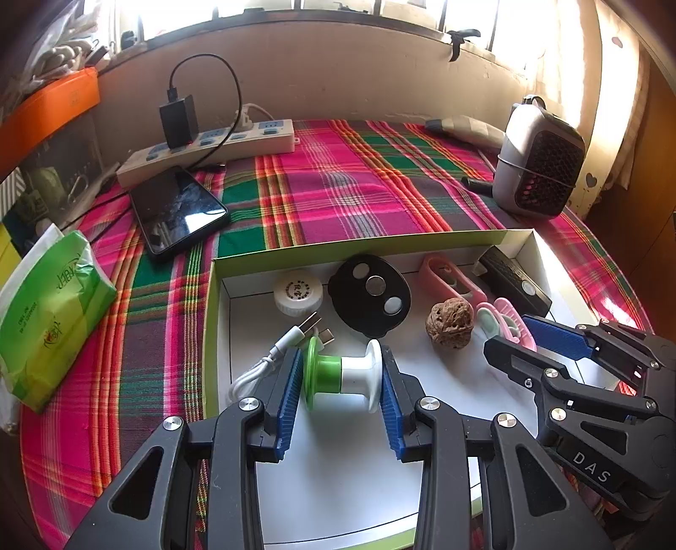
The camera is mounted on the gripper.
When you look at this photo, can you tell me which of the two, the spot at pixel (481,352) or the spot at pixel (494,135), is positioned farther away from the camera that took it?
The spot at pixel (494,135).
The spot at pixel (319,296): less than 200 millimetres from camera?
Yes.
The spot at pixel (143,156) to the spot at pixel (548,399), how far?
About 467 millimetres.
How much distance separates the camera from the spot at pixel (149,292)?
About 154 millimetres.
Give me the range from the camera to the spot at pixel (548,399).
About 78 millimetres.
